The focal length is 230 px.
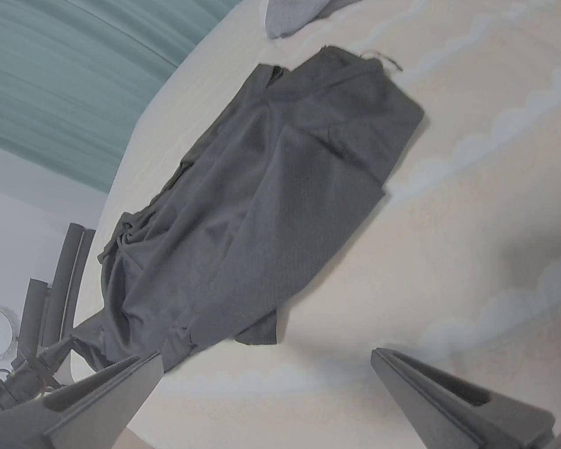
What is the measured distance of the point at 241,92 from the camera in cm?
26.6

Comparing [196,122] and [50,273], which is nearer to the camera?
[196,122]

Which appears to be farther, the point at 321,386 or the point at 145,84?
the point at 145,84

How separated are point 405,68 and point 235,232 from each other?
18.0 cm

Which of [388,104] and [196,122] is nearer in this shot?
[388,104]

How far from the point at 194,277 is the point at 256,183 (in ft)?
0.329

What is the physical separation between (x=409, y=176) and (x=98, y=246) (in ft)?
2.819

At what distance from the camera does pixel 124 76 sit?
1.210m

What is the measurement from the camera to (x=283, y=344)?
12.7cm

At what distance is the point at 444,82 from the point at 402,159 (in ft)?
0.216

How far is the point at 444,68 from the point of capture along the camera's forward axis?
0.121 metres

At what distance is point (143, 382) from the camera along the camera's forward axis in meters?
0.066

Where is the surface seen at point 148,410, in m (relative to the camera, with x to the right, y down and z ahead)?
(-0.145, 0.207, 0.183)

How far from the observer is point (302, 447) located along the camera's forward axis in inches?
3.67

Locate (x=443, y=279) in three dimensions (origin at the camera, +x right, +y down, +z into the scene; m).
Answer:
(0.074, 0.023, 0.090)

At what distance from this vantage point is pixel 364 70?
0.143 meters

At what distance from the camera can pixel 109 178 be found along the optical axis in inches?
76.52

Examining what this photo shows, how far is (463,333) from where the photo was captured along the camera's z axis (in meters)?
0.077

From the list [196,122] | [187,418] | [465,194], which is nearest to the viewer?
[465,194]

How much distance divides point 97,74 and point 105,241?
4.672 feet

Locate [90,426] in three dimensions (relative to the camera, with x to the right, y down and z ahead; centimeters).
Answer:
(-5.0, 5.3, 3.5)

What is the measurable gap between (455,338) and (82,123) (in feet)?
7.489

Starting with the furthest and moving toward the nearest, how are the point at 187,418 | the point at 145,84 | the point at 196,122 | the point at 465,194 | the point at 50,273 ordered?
the point at 50,273 → the point at 145,84 → the point at 196,122 → the point at 187,418 → the point at 465,194
